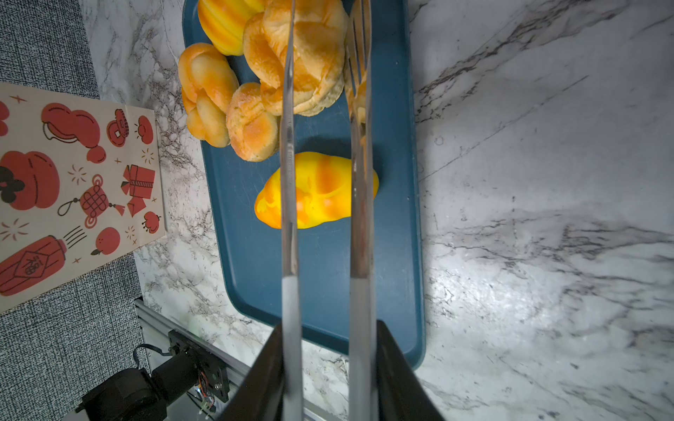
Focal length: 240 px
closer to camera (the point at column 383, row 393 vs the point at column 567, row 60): The point at column 383, row 393.
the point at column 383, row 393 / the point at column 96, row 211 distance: 433 millimetres.
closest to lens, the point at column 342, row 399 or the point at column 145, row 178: The point at column 342, row 399.
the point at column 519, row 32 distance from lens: 135 millimetres.
